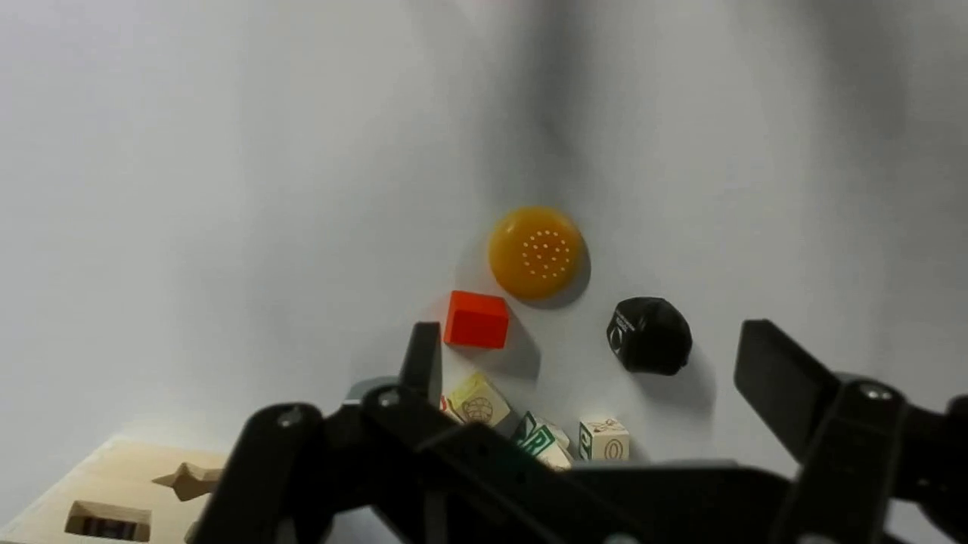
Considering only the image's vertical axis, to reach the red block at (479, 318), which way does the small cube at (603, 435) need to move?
Up.

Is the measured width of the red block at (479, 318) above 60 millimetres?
No.

